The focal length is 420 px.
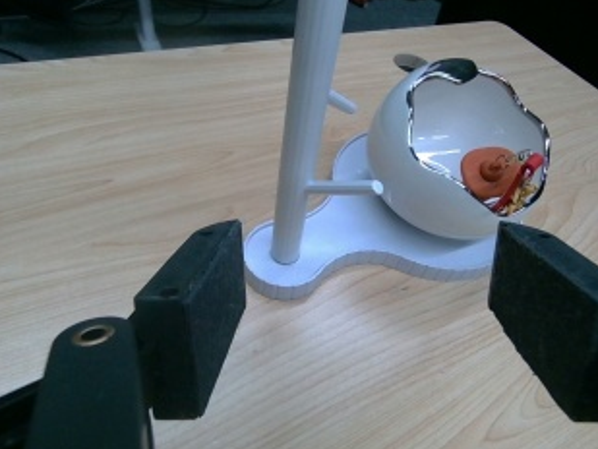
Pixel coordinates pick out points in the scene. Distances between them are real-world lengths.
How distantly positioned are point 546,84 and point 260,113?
0.402 m

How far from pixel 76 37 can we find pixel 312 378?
69.16 inches

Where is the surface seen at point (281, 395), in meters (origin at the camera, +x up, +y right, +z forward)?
(-0.100, -0.010, 0.244)

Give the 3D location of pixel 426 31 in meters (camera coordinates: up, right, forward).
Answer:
(0.276, 0.183, 0.587)

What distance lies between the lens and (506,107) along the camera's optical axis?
32.1cm

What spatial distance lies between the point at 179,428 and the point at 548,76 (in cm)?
61.3

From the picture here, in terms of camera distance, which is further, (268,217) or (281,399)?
(268,217)

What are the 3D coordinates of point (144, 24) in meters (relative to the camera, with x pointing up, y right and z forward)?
(0.708, -0.544, 1.512)

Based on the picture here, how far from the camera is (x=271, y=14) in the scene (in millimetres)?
2012

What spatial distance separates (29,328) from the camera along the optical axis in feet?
0.828

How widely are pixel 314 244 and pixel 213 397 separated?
0.119 m

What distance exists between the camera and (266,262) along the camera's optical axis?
286 millimetres

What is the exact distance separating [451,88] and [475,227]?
12.0 centimetres

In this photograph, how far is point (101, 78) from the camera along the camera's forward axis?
0.413 meters

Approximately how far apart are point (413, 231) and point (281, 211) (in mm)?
121

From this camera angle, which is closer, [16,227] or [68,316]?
[68,316]

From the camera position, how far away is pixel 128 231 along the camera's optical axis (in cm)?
30.5

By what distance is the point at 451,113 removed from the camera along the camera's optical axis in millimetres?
334

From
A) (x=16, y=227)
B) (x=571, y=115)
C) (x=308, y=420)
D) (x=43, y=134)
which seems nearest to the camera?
(x=308, y=420)

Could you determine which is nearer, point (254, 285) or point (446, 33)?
point (254, 285)

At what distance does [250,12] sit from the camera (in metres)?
1.987

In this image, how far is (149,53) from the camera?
45.1cm

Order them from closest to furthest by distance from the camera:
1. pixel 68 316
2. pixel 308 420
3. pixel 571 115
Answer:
pixel 308 420 → pixel 68 316 → pixel 571 115
